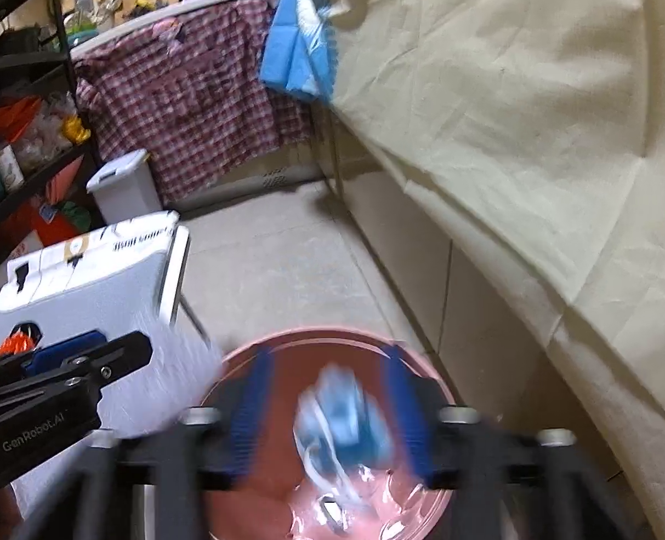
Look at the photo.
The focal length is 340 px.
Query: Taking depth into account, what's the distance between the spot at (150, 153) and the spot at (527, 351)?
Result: 125 cm.
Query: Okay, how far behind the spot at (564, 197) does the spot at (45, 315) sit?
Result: 25 cm.
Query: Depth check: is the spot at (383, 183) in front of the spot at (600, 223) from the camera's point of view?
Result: No.
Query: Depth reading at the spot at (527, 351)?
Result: 25 cm.
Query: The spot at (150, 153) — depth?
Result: 104 cm.
